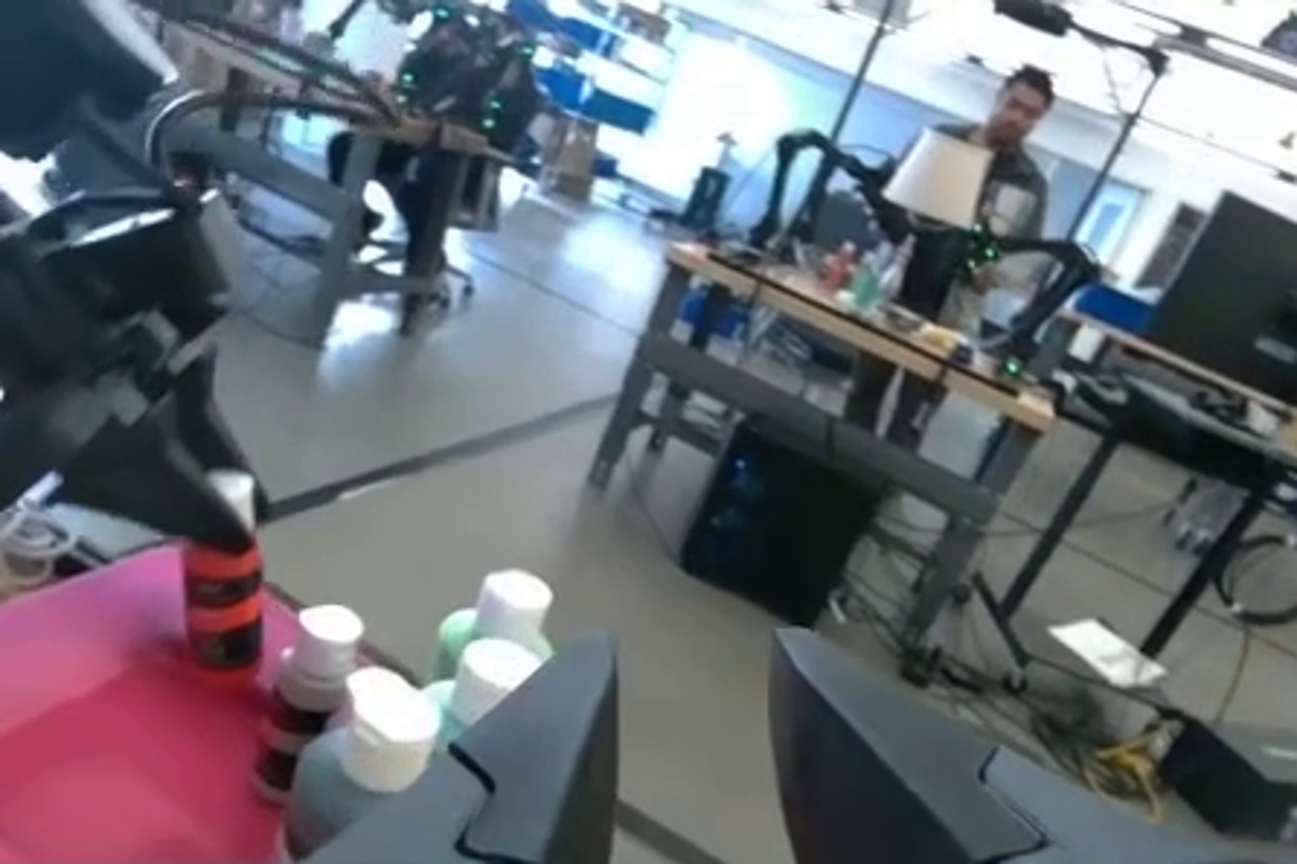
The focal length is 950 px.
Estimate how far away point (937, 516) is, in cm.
318.1
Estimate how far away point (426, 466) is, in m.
2.861
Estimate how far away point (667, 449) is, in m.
3.704
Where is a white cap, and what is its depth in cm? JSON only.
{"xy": [391, 714], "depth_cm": 29.1}
